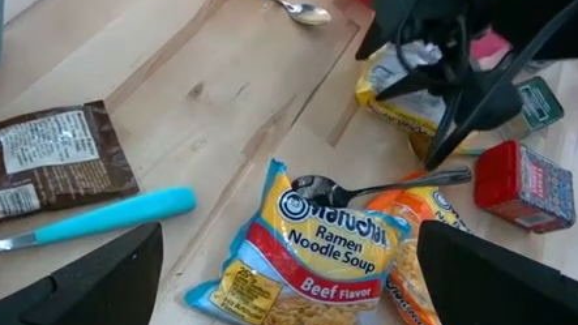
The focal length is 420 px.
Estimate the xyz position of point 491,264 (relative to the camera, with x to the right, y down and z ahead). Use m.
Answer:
(0.038, 0.019, 0.082)

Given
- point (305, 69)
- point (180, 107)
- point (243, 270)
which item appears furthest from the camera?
point (305, 69)

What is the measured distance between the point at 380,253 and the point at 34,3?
1.077ft

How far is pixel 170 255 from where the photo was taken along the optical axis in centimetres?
29.5

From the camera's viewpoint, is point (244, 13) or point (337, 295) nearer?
point (337, 295)

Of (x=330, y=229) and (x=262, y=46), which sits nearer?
(x=330, y=229)

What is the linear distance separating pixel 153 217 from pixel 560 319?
0.26m

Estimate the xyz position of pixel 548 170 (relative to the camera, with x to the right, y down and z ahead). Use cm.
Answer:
(26.0, 0.8, 44.5)

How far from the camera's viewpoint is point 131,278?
8.3 centimetres

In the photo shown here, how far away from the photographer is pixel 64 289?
67 mm

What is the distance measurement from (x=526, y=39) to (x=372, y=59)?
16.6 cm

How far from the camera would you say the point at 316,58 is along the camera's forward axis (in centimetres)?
42.7

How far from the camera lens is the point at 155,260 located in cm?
9.9

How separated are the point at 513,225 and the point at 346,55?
24.8 cm

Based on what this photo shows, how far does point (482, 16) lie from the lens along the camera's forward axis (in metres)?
0.31

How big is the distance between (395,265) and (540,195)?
0.18m

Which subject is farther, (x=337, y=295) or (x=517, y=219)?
(x=517, y=219)

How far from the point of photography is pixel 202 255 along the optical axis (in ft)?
1.00

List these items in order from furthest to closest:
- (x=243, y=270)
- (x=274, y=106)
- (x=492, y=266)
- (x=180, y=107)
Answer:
1. (x=274, y=106)
2. (x=180, y=107)
3. (x=243, y=270)
4. (x=492, y=266)

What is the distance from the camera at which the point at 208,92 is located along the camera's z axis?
35.8 cm

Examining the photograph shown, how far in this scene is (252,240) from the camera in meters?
0.28

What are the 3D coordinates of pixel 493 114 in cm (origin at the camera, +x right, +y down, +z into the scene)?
(15.2, -3.6, 32.8)

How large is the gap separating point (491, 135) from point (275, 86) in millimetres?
265
